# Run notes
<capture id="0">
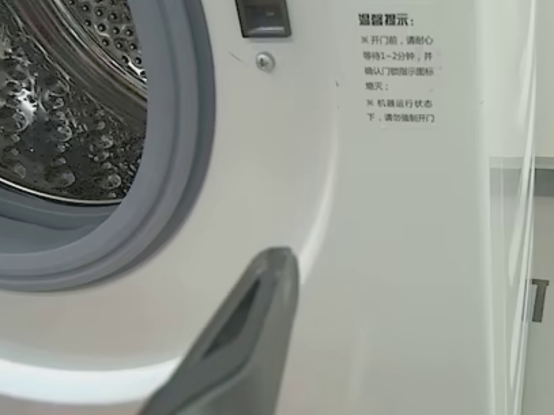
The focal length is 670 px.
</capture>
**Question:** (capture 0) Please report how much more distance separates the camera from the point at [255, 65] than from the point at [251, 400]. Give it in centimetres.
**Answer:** 22.4 cm

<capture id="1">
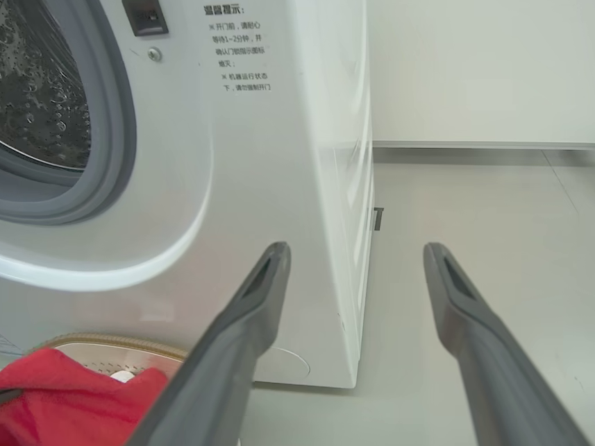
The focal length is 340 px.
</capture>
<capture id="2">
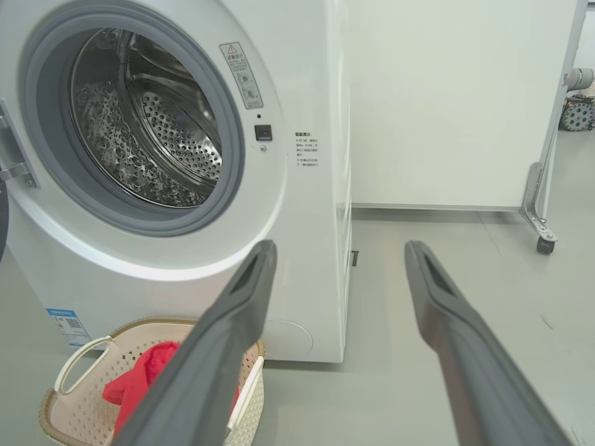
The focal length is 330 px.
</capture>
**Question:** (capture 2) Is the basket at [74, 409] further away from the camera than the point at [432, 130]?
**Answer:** no

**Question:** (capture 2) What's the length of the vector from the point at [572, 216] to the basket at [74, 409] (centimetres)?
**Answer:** 148.9 cm

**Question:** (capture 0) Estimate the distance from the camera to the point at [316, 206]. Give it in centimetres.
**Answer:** 32.5 cm

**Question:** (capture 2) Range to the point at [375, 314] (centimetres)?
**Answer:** 77.0 cm

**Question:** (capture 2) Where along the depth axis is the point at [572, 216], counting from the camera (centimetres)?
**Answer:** 109.0 cm

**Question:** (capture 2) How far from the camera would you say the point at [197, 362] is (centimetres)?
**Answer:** 6.7 cm

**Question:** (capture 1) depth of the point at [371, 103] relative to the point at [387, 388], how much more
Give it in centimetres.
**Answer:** 37.3 cm

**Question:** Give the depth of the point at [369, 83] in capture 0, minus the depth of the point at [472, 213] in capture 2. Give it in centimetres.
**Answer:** -91.0 cm

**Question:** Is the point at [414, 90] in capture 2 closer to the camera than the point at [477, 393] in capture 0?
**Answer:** no

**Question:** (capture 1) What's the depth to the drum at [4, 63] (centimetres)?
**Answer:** 57.3 cm

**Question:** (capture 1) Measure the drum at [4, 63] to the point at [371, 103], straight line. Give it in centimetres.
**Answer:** 68.2 cm

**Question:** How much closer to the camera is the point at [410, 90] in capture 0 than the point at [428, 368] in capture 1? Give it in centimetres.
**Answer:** 20.3 cm

